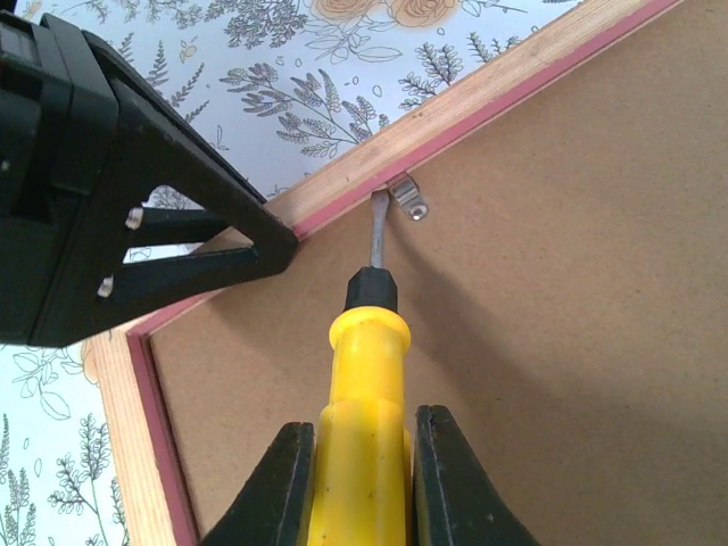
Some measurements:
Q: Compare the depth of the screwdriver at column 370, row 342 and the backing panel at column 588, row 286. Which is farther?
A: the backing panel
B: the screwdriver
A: A
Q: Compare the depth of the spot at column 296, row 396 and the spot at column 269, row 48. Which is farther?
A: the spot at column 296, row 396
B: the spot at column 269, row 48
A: B
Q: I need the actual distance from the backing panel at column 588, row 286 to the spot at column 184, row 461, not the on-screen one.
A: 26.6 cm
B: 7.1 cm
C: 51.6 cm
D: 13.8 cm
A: D
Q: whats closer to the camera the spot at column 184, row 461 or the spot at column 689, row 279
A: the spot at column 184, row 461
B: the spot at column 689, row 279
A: B
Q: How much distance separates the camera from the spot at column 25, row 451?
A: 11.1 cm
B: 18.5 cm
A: B
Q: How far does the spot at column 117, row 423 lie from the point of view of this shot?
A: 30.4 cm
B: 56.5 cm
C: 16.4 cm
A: C
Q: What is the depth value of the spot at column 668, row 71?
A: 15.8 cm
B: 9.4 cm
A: A
